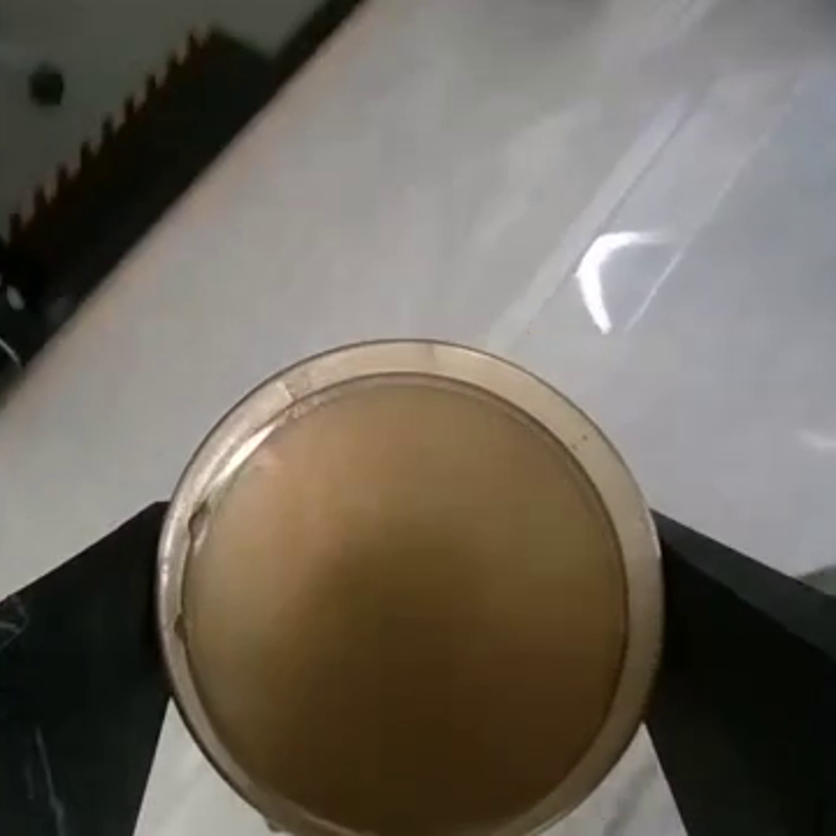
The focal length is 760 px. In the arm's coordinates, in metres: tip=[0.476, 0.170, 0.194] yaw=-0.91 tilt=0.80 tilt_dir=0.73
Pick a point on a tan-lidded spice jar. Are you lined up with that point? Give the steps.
Tan-lidded spice jar: pixel (409, 579)
Where the gripper would land if it went straight down: (409, 547)
Gap right in the image ~ 0.000 m
Gap up in the image ~ -0.009 m
Image right, in the arm's axes = (cos(yaw), sin(yaw)) = (cos(-0.91), sin(-0.91)) = (0.614, -0.790)
Image up, in the arm's axes = (-sin(yaw), cos(yaw)) = (0.790, 0.614)
Move = gap right * image right + gap up * image up = 0.000 * (0.614, -0.790) + (-0.009) * (0.790, 0.614) = (-0.007, -0.006) m
New position = tip + move = (0.476, 0.170) + (-0.007, -0.006) = (0.469, 0.164) m
Distance to move = sqrt((-0.007)**2 + (-0.006)**2) = 0.009 m
Lined up (within 0.02 m)? 0.009 < 0.02, so yes
